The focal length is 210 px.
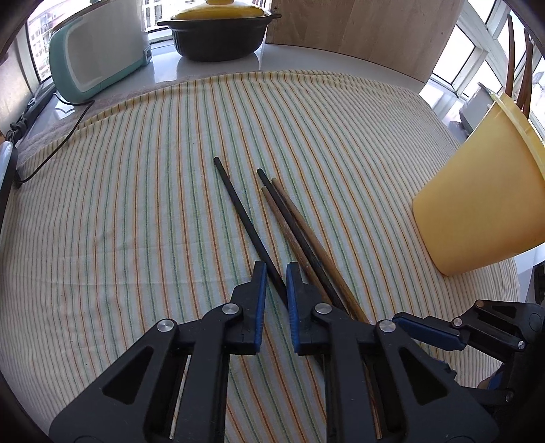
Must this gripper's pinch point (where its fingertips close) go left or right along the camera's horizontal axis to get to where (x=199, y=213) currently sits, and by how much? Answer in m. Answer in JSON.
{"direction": "left", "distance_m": 0.050}

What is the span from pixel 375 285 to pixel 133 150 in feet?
0.748

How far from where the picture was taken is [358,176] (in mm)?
175

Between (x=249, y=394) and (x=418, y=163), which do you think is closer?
(x=249, y=394)

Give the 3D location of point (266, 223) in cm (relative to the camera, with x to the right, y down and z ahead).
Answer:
(-0.5, 0.5, 14.2)

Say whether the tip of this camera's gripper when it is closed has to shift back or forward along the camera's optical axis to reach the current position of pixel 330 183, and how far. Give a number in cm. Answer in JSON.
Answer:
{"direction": "forward", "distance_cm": 3.6}

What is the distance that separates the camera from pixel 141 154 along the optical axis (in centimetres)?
15.0

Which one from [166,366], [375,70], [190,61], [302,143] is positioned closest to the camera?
[166,366]

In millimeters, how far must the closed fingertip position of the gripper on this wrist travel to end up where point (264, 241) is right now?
20

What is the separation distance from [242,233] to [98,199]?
0.405 ft

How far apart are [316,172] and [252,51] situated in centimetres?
25.9

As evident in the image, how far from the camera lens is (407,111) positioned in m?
0.267

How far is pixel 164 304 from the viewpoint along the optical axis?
107 mm

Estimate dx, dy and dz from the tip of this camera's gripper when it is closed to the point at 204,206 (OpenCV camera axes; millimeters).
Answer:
(-47, -41, 9)

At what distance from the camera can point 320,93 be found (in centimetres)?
22.9

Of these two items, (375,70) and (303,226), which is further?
(375,70)

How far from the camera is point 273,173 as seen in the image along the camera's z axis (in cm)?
16.1

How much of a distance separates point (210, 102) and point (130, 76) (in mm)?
186

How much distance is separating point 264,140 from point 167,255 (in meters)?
0.122

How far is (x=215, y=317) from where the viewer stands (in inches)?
2.87

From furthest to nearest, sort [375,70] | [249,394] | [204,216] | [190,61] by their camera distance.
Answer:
1. [375,70]
2. [190,61]
3. [204,216]
4. [249,394]

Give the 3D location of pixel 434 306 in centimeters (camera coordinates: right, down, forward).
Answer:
(14.1, 8.0, 13.1)

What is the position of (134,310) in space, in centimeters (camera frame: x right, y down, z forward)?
(-8.7, 5.9, 10.0)

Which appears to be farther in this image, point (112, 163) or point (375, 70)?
point (375, 70)

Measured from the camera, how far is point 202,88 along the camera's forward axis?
200 millimetres

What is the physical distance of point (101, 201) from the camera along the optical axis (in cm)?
12.5

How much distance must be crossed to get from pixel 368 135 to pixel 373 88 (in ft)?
0.497
